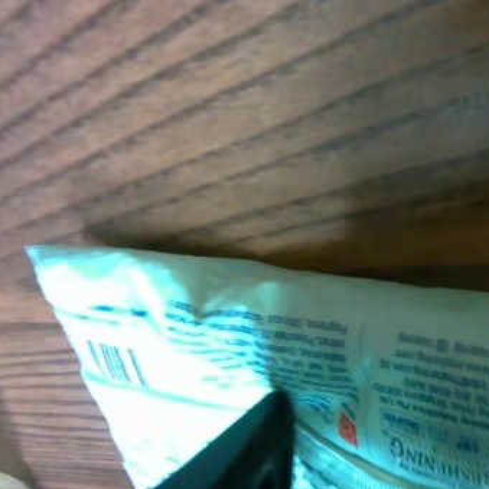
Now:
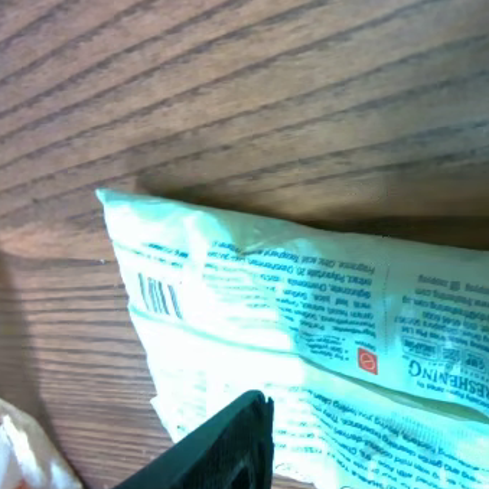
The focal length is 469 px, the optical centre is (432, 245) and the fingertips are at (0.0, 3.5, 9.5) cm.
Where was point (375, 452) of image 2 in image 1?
out of view
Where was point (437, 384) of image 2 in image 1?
[423, 469]
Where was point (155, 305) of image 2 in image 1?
[112, 372]
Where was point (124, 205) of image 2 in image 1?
[61, 262]
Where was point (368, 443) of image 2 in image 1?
out of view
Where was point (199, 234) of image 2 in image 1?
[152, 291]
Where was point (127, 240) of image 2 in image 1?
[69, 304]
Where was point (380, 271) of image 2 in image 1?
[354, 330]
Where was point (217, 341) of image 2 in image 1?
[188, 404]
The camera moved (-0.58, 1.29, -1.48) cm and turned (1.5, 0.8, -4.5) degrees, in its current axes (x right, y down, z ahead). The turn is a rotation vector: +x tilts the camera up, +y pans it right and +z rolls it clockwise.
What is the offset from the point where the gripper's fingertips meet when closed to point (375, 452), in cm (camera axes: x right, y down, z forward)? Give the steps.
Match in image 1: out of view, so can't triangulate
Depth ≈ 10.5 cm
Right of the camera = (x - centre x) * depth / focal length = (375 - 432) * 10.5 / 469 = -1.3 cm
Down from the camera = (y - centre y) * depth / focal length = (452 - 245) * 10.5 / 469 = 4.6 cm
Offset = (right, down, depth) - fingertips = (-1.3, 4.6, 10.5) - (0.0, 3.5, 9.5) = (-1.3, 1.1, 1.0) cm
If I closed now, would that point be between the fingertips? maybe
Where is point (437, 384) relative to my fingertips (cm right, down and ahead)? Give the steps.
Match in image 1: (423, 469)
Lens distortion: small
Corrected for the turn = (423, 469) rotated by (-1.5, -0.8, 4.5) degrees = (398, 483)
Parallax in y = 483 - 384 = 99 px
Pixels from centre = 483 - 245 = 238 px
Depth = (focal length * move down - pixels from centre * move ahead) / parallax = (469 * 1.29 - 238 * (-1.48)) / 99 = (605.01 - (-352.24)) / 99 = 957.25 / 99 = 9.7 cm
Right of the camera = (x - centre x) * depth / focal length = (437 - 432) * 9.7 / 469 = 0.1 cm
Down from the camera = (y - centre y) * depth / focal length = (384 - 245) * 9.7 / 469 = 2.9 cm
Offset = (right, down, depth) - fingertips = (0.1, 2.9, 9.7) - (0.0, 3.5, 9.5) = (0.1, -0.6, 0.2) cm
If I closed now, would that point be between the fingertips? yes
